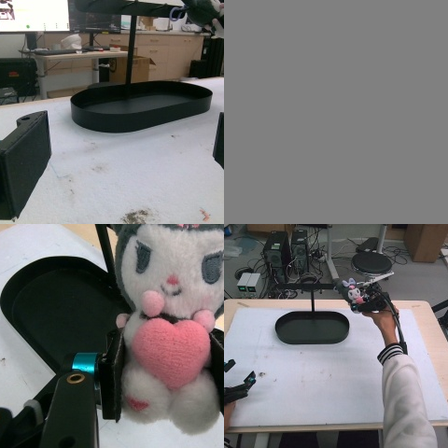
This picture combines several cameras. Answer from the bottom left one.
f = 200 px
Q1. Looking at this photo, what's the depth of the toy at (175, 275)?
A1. 2.3 inches.

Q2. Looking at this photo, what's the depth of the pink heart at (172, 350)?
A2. 2.2 inches.

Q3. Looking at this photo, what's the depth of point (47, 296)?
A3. 14.2 inches.

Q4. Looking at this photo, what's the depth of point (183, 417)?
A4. 2.7 inches.

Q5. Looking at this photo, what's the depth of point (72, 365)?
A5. 3.1 inches.

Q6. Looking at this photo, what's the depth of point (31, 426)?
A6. 2.6 inches.

